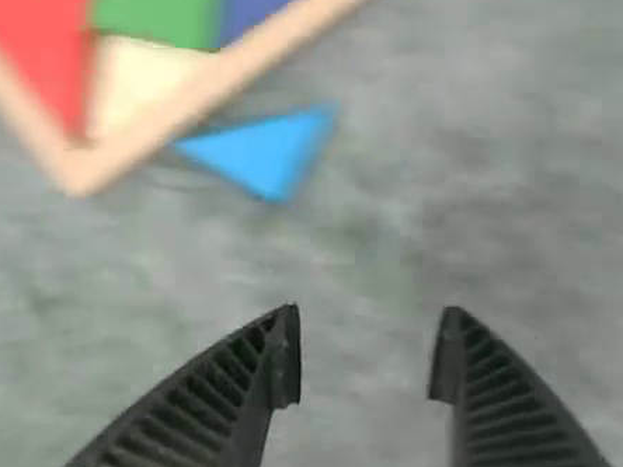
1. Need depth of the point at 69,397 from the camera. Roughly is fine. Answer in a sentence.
The estimated depth of the point at 69,397 from the camera is 200 millimetres.
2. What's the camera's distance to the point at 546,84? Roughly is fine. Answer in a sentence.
The camera's distance to the point at 546,84 comes out to 214 millimetres.
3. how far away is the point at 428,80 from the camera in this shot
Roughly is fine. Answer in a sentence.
From where the picture was taken, the point at 428,80 is about 209 millimetres away.
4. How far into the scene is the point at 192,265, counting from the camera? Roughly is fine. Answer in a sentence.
The point at 192,265 appears at a camera distance of 202 millimetres.
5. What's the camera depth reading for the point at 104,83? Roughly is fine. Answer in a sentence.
From the lens, the point at 104,83 is about 195 millimetres away.
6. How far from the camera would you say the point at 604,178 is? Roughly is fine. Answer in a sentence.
The distance from the camera to the point at 604,178 is 218 millimetres.
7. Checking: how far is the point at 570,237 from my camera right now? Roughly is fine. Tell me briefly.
The depth of the point at 570,237 is 217 millimetres.
